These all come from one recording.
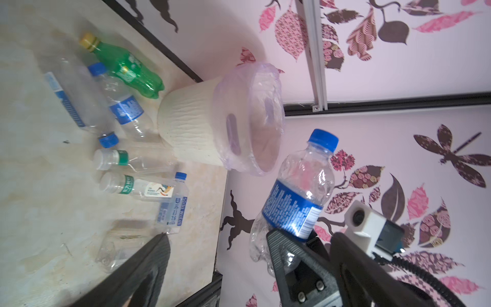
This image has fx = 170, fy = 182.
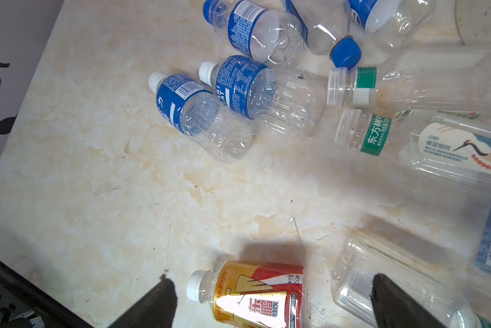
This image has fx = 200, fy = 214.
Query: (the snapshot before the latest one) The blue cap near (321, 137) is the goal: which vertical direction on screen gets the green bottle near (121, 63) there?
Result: down
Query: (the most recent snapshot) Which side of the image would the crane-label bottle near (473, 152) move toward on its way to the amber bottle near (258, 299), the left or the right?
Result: left
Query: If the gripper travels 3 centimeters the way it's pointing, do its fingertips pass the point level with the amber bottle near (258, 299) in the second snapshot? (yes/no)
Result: no
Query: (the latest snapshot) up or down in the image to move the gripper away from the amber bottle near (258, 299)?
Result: up
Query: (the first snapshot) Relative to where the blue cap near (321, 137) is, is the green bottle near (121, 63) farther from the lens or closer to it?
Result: farther
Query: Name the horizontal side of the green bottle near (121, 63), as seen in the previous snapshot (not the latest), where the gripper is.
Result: right
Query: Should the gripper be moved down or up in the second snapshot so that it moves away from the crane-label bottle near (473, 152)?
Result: down
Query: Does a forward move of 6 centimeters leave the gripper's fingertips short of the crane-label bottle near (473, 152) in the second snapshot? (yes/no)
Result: yes
